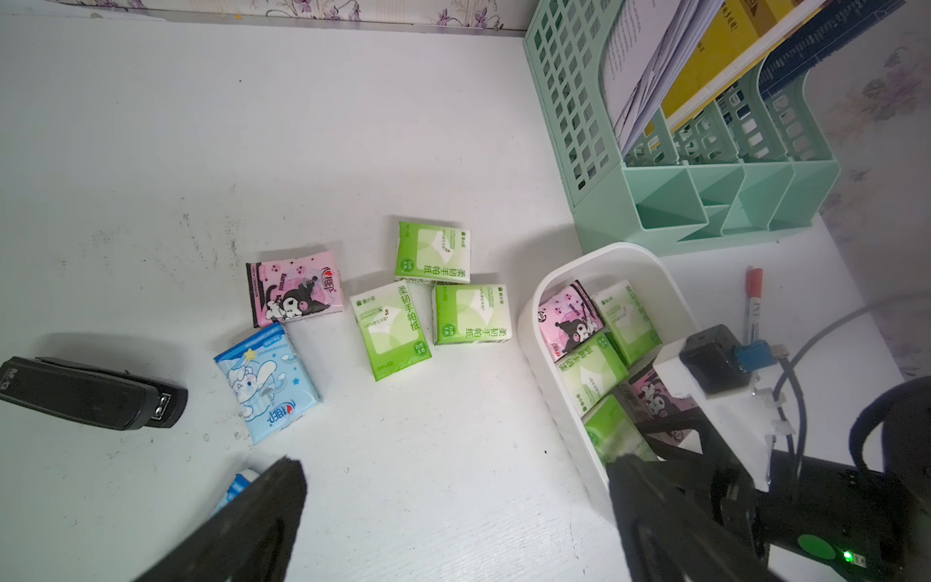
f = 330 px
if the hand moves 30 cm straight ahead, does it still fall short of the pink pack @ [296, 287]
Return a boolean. false
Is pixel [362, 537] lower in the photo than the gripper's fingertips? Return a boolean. true
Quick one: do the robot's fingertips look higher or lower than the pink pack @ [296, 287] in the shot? lower
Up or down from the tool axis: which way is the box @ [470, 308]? down
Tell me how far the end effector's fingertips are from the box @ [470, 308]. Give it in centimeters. roughly 22 cm
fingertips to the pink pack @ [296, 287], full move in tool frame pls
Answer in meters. 0.14 m left, 0.04 m down and 0.19 m forward
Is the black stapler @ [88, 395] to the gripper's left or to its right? left
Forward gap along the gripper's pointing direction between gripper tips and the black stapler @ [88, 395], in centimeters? roughly 10 cm
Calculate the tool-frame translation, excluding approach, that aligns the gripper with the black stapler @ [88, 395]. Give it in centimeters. 25 cm left and 7 cm down
